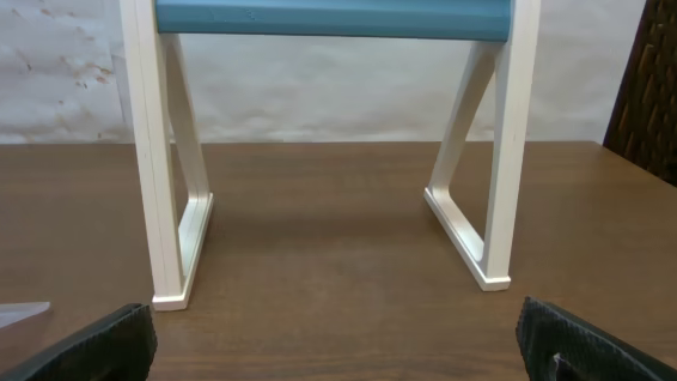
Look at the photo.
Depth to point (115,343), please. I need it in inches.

3.2 inches

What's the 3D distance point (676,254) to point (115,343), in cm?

53.9 centimetres

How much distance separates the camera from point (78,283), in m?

0.347 metres

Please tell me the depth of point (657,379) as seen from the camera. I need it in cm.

6.3 centimetres

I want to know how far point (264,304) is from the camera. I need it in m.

0.338 metres

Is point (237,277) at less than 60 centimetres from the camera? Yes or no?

yes

